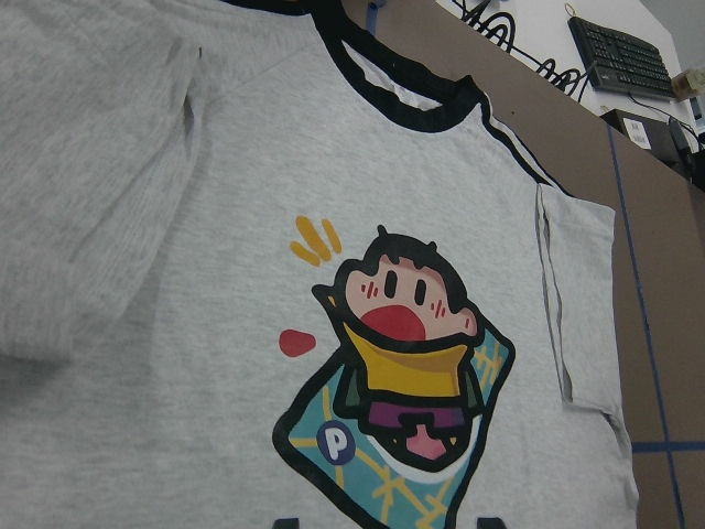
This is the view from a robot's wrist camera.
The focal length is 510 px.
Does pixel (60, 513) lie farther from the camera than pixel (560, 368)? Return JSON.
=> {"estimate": false}
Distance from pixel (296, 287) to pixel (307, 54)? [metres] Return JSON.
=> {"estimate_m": 0.167}
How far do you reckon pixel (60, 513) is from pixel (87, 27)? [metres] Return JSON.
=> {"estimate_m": 0.227}
